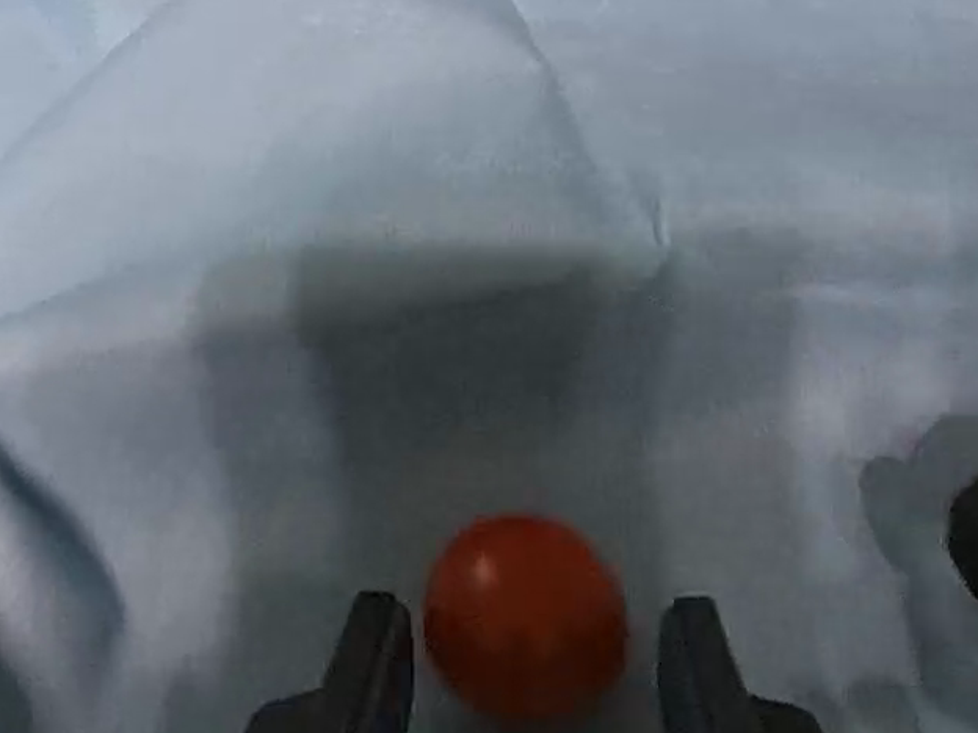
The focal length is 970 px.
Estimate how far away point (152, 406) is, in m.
0.12
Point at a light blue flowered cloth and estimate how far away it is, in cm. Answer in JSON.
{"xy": [300, 35], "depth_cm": 15.5}
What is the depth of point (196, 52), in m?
0.15
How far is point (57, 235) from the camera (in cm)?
13.4
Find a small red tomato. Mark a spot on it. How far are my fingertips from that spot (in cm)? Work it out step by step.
Where the fingertips would meet: at (552, 634), depth ≈ 13.1 cm
Small red tomato: at (527, 614), depth ≈ 11.8 cm
Ahead = object depth − fingertip depth = 11.8 − 13.1 = -1.3 cm
Right of the fingertips ≈ -0.3 cm
Down from the fingertips ≈ -0.6 cm
Distance = √(ahead² + right² + down²) = √((-1.3)² + (-0.3)² + (-0.6)²) = 1.5 cm
